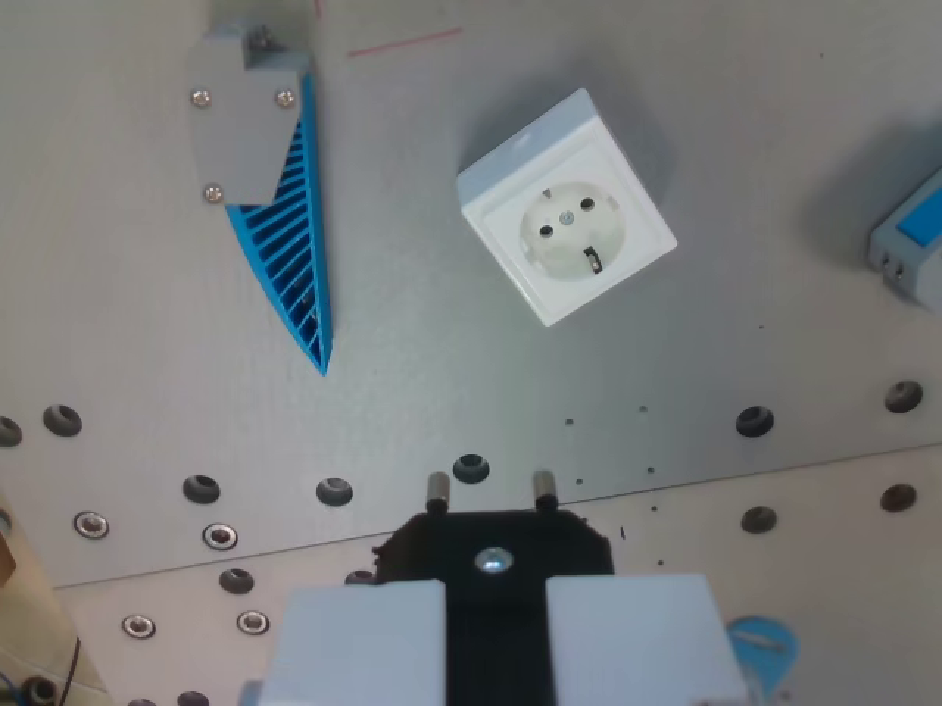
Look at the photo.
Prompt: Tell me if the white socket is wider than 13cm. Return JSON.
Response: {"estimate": false}

